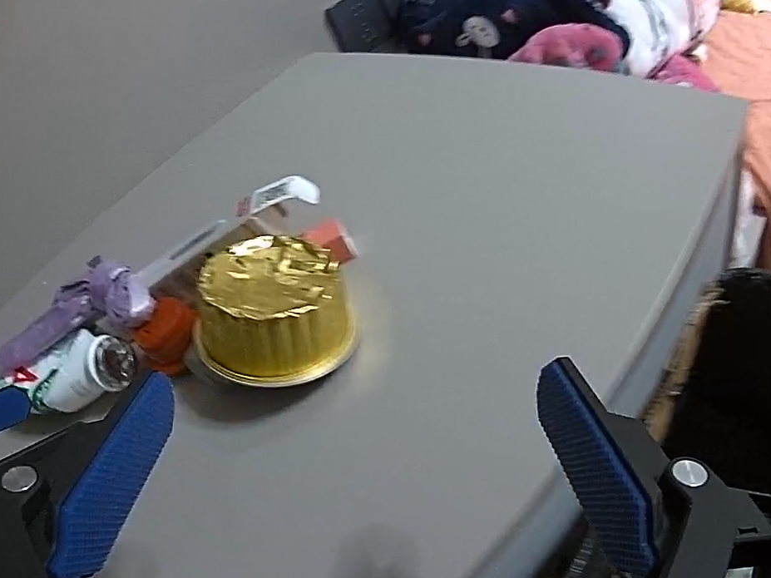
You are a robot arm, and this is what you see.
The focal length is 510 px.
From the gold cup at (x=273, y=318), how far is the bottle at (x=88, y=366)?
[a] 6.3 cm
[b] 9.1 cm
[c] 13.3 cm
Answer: c
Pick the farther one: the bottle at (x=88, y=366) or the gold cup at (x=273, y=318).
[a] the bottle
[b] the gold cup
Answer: a
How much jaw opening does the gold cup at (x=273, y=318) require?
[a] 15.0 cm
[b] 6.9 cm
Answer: b
